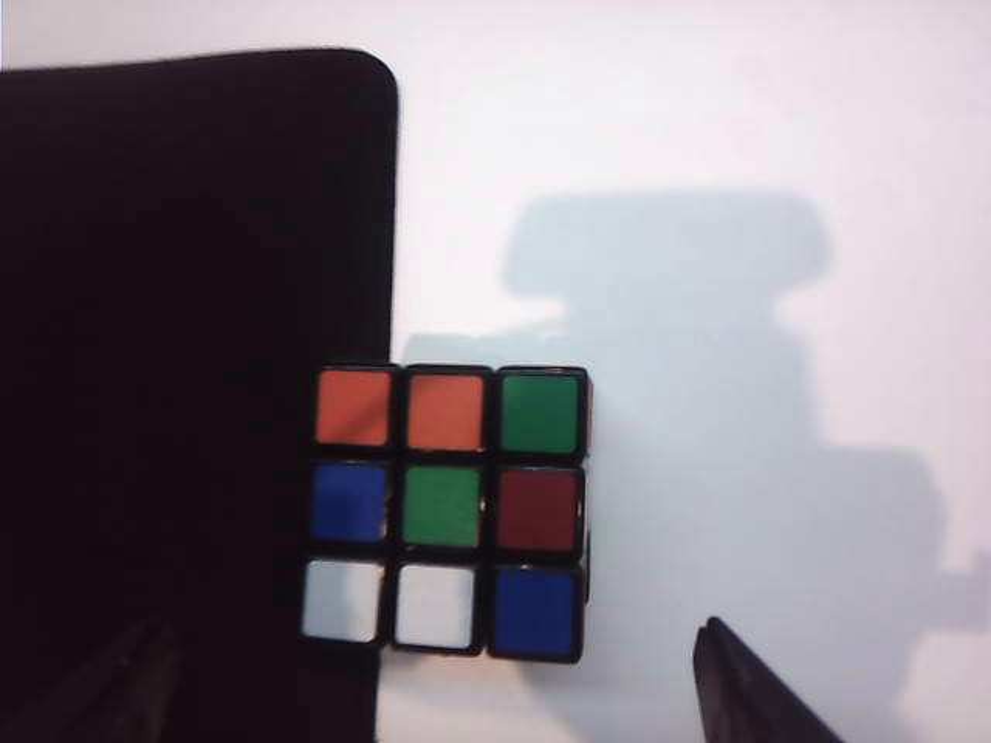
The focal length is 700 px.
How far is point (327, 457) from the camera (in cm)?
14.7
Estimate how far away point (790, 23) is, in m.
0.195
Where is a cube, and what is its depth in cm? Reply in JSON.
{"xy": [435, 595], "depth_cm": 14.1}
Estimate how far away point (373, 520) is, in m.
0.144
